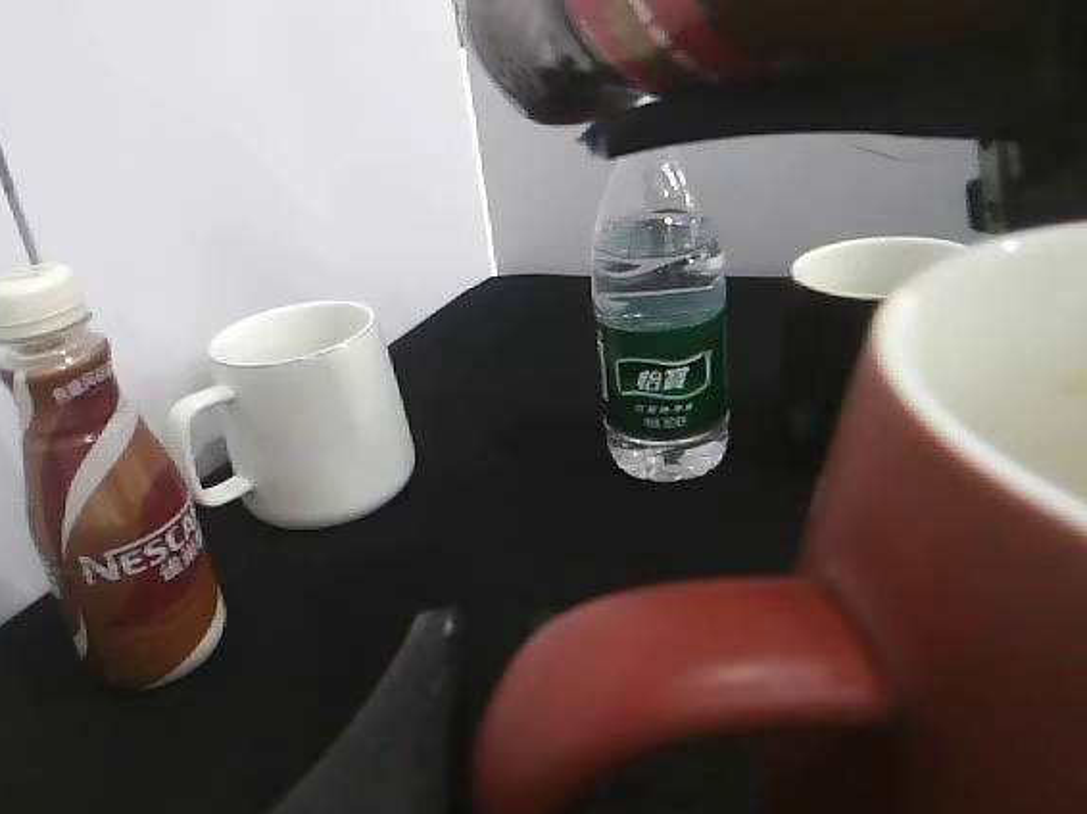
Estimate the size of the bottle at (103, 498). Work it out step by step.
True span ≈ 16.2 cm
Edges: (15, 273), (174, 679)
Span in pixels = √((174 - 15)² + (679 - 273)²) = 436 px
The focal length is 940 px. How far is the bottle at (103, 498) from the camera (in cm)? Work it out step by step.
Depth = focal length × true span / span in pixels = 940 × 16.2 / 436 = 34.9 cm
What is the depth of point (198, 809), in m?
0.31
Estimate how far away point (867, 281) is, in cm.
45.2
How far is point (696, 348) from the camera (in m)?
0.43
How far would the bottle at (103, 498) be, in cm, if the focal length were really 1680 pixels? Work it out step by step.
Depth = focal length × true span / span in pixels = 1680 × 16.2 / 436 = 62.4 cm
